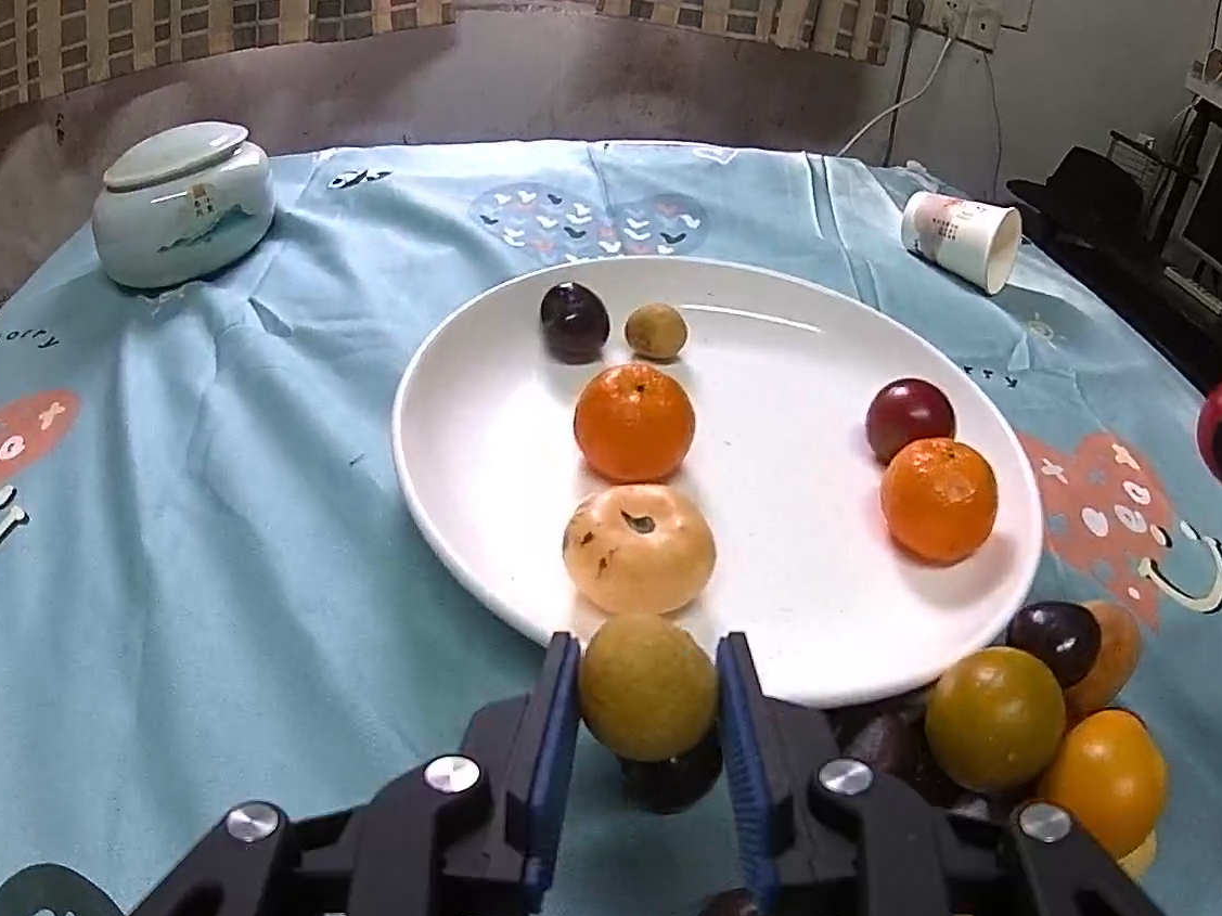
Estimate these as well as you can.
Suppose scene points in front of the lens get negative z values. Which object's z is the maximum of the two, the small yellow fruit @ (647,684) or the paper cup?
the small yellow fruit
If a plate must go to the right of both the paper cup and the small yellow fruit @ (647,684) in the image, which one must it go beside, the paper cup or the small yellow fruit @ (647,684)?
the paper cup
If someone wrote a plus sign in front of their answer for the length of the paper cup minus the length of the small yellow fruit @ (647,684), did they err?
no
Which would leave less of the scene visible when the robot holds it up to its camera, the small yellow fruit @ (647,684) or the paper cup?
the paper cup
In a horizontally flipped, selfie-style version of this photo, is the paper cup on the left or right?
left
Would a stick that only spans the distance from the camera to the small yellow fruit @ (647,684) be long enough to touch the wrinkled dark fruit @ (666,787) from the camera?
no
